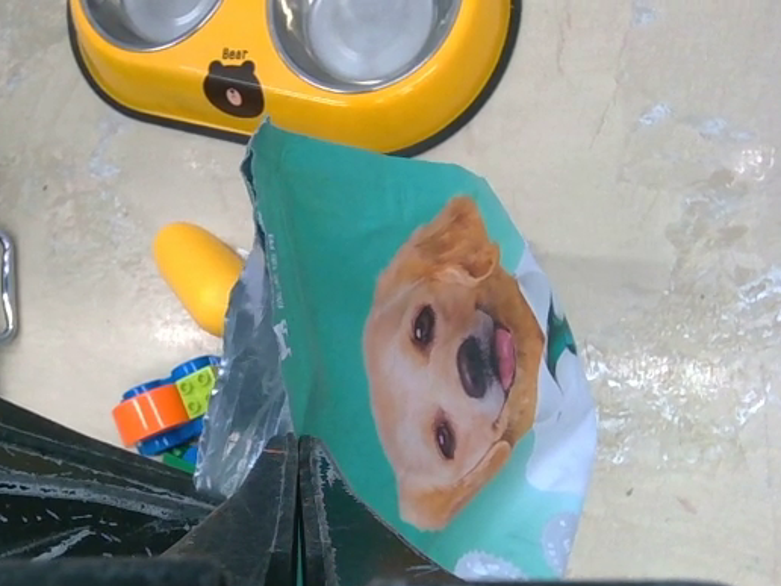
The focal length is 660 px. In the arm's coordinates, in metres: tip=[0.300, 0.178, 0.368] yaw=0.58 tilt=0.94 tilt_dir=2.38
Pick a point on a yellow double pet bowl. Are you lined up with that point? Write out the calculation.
Yellow double pet bowl: at (295, 61)
Going straight down, the gripper lands at: (443, 452)
Gap right in the image ≈ -0.094 m
Gap up in the image ≈ 0.284 m
Image right, in the arm's axes = (cos(yaw), sin(yaw)) = (cos(0.58), sin(0.58)) = (0.836, 0.548)
Image up, in the arm's axes = (-sin(yaw), cos(yaw)) = (-0.548, 0.836)
Move = gap right · image right + gap up · image up = -0.094 · (0.836, 0.548) + 0.284 · (-0.548, 0.836) = (-0.234, 0.186) m
Target = tip + move = (0.300, 0.178) + (-0.234, 0.186) = (0.066, 0.364) m
Distance to move = √((-0.234)² + 0.186²) = 0.299 m
Lined up (within 0.02 m)? 0.299 ≥ 0.02, so no
